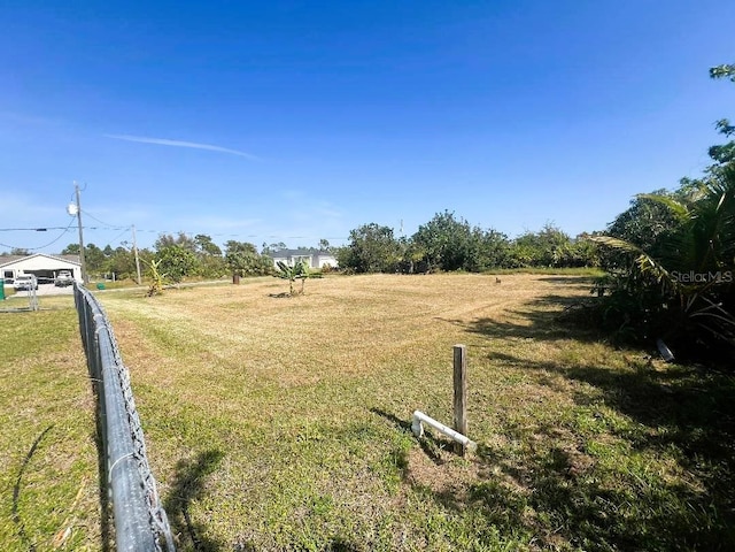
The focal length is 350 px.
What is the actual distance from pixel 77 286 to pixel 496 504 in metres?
10.6

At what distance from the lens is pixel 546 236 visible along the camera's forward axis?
107 feet

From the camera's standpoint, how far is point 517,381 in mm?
5141

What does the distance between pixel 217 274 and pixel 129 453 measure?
3818 centimetres

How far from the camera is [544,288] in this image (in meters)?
17.1

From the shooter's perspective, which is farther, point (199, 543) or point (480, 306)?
point (480, 306)

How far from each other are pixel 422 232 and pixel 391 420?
34.0 m

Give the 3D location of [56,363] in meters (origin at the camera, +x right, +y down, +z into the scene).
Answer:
(-5.56, 1.57, 6.31)

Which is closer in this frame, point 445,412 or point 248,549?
point 248,549

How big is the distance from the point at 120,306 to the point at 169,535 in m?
16.6

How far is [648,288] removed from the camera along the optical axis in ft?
22.6

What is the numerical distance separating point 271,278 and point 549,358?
103 feet

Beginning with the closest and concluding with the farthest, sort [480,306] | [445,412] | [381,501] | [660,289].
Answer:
[381,501] < [445,412] < [660,289] < [480,306]

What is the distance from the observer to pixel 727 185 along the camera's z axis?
5.30 m

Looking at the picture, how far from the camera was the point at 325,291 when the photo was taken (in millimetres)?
18812

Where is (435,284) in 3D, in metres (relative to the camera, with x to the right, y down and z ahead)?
(4.00, 0.50, 20.66)

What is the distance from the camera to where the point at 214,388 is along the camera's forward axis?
5.23m

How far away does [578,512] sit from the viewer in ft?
8.52

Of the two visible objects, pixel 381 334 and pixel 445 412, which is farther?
pixel 381 334

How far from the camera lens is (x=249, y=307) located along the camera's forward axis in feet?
45.3

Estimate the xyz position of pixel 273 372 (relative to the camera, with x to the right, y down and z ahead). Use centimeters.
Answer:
(-157, 161, 592)

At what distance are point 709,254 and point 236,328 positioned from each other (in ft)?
33.1

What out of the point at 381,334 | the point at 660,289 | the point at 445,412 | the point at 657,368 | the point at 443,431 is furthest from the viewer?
the point at 381,334
